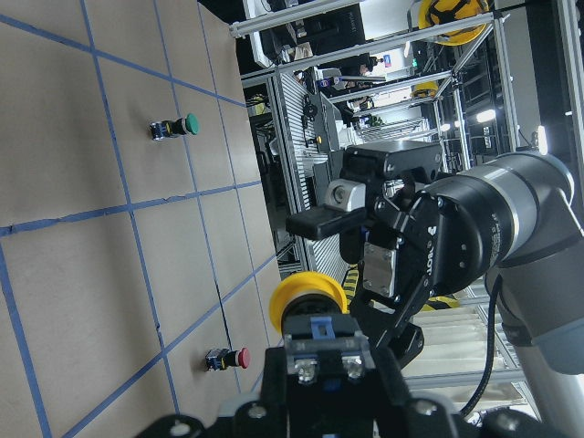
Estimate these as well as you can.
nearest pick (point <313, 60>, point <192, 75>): Point <192, 75>.
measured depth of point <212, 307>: 0.87 metres.
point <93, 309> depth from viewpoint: 0.55 metres.
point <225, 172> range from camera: 1.06 metres.
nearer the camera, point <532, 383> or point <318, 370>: Point <318, 370>.
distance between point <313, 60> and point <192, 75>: 1.01 metres.
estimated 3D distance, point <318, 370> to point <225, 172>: 0.96 metres.
